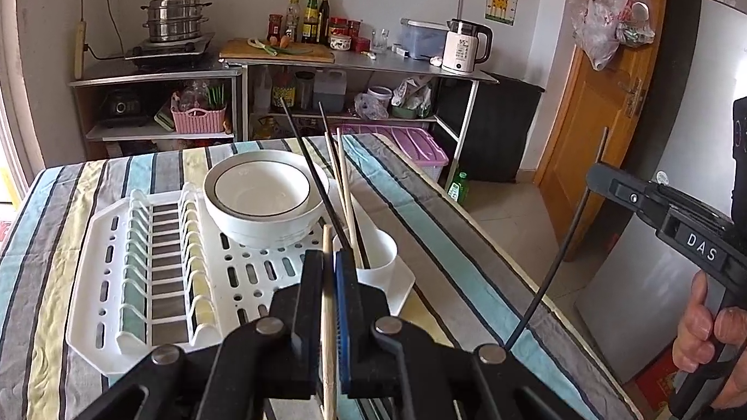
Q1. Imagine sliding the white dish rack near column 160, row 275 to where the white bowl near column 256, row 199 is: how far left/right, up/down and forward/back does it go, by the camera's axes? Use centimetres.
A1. Right 10.6 cm / up 8.6 cm / forward 7.5 cm.

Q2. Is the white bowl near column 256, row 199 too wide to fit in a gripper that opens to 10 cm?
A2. Yes.

